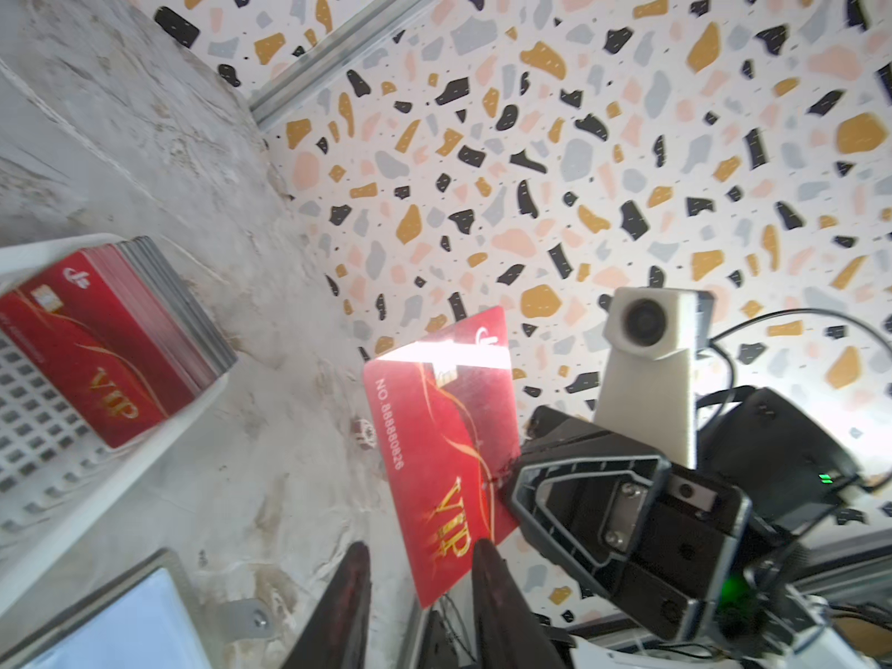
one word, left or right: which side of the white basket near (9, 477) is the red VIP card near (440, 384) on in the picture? Right.
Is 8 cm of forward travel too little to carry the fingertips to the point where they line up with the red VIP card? No.
